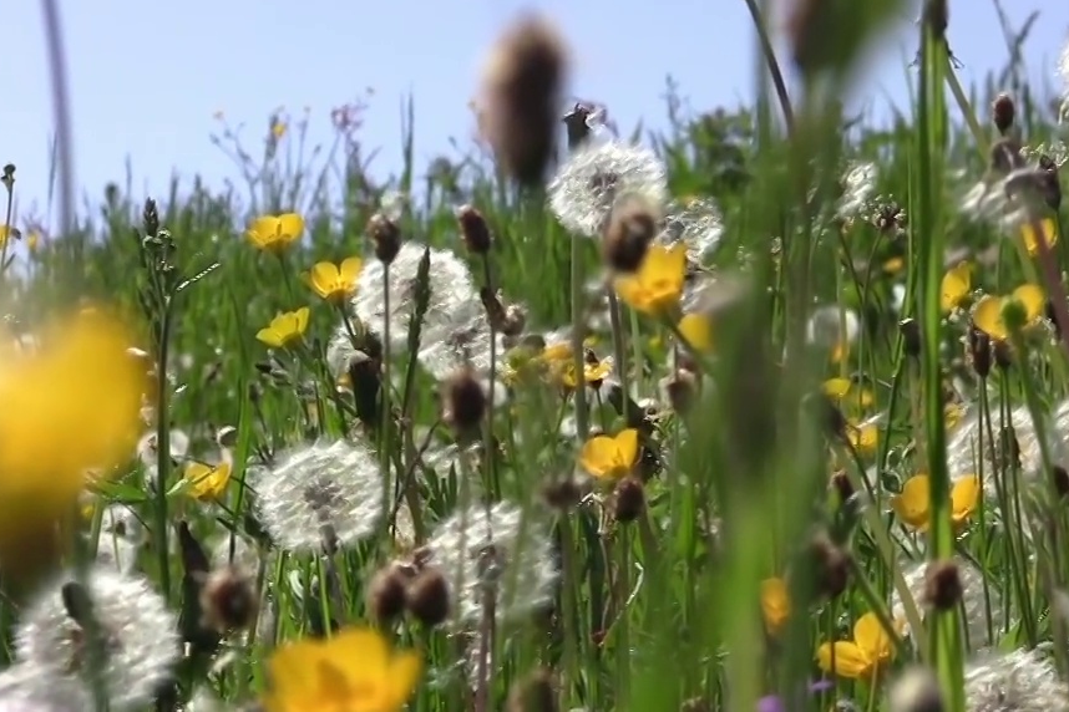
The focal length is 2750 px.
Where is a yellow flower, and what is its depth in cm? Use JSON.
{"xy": [14, 430], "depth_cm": 25.9}
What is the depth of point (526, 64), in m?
0.305
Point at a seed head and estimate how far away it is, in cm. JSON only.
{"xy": [525, 100], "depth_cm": 30.5}
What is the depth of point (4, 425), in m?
0.259
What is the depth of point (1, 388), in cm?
25.8
